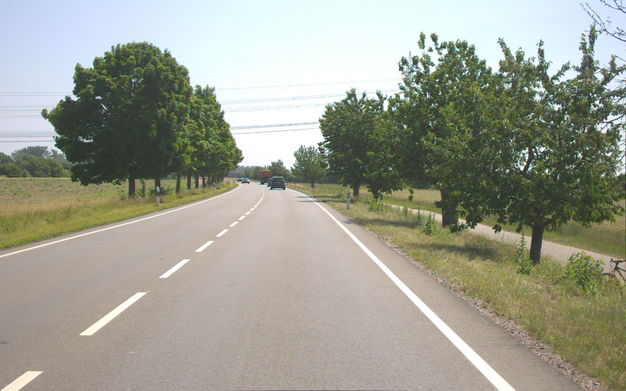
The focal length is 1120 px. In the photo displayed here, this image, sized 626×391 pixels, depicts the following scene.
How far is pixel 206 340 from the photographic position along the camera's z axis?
10.4 meters

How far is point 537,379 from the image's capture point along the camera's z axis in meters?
8.62

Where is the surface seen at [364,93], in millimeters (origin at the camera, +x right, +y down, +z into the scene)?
(3598, -6616, 75788)

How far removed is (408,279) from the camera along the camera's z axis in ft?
54.6

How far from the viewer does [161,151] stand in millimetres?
65975

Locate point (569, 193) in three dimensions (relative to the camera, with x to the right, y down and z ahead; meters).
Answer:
(5.68, 0.03, 24.52)

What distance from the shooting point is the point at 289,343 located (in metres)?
10.3

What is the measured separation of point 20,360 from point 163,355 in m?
1.18

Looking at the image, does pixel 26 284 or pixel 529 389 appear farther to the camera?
pixel 26 284

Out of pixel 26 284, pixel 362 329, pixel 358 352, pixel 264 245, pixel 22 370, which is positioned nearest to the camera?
pixel 22 370

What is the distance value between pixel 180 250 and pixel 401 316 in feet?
36.4

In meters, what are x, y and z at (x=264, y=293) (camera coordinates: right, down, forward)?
(-0.61, 1.32, 14.58)

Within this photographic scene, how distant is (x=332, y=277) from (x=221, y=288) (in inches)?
94.4

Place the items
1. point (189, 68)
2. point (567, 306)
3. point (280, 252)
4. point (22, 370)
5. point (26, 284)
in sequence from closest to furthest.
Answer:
point (22, 370)
point (567, 306)
point (26, 284)
point (280, 252)
point (189, 68)

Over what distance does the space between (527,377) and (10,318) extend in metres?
5.80

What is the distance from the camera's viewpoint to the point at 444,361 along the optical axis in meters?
9.33

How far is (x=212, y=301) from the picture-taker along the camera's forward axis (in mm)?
13719

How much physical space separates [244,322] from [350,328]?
113 centimetres

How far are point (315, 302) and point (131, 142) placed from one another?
2072 inches

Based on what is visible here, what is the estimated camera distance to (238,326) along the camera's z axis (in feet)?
37.2

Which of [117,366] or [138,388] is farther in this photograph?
[117,366]

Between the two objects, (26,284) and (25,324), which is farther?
(26,284)

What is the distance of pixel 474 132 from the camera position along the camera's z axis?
2528 centimetres
